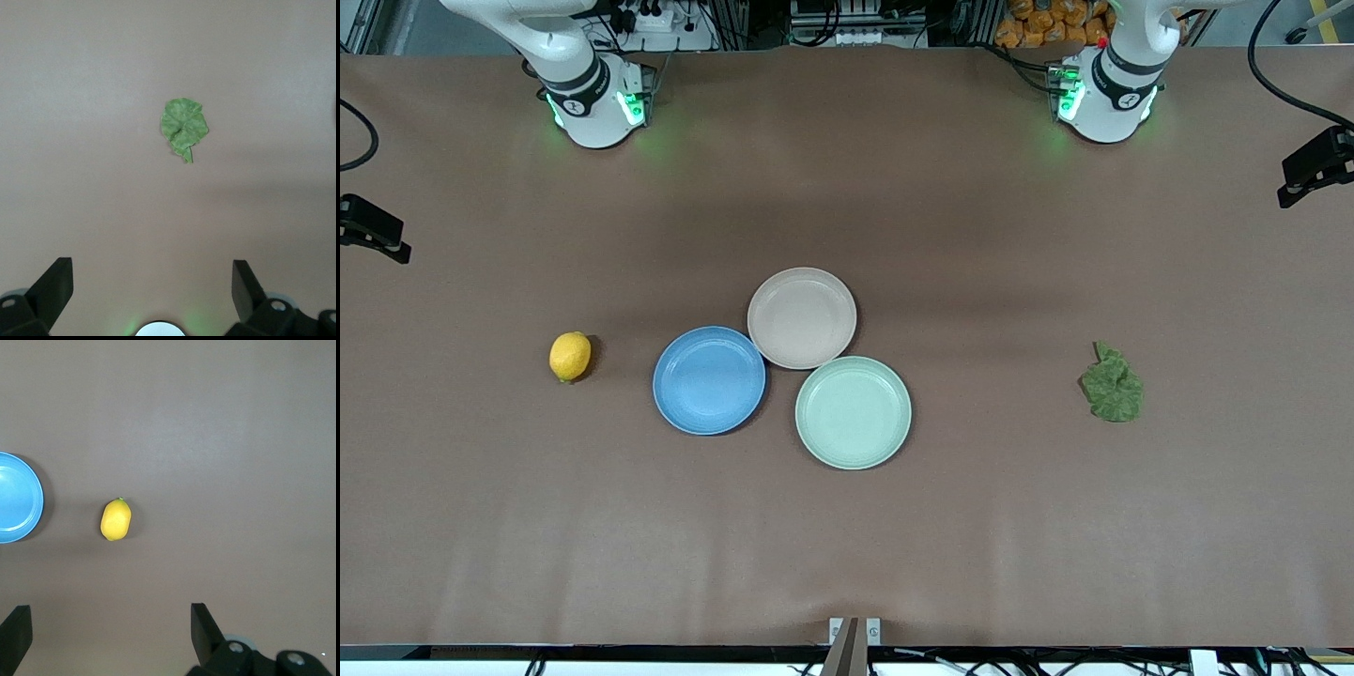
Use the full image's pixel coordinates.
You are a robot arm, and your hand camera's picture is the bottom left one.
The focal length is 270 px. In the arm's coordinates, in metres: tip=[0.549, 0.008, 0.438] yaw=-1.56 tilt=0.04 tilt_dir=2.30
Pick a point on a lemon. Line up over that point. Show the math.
Lemon: pixel (115, 519)
Where the gripper would land: (128, 511)
Error right in the picture ≈ -0.024 m
Error up in the picture ≈ -0.015 m
Picture right, in the arm's axes = (cos(yaw), sin(yaw)) = (cos(-1.56), sin(-1.56)) = (0.011, -1.000)
Picture up, in the arm's axes = (-sin(yaw), cos(yaw)) = (1.000, 0.011)
Move = error right × picture right + error up × picture up = -0.024 × (0.011, -1.000) + (-0.015) × (1.000, 0.011) = (-0.015, 0.024) m
Target = tip + move = (0.549, 0.008) + (-0.015, 0.024) = (0.534, 0.032) m
Length of the move = √((-0.015)² + 0.024²) = 0.028 m
Lined up to begin with (within 0.02 m)? 0.028 ≥ 0.02, so no
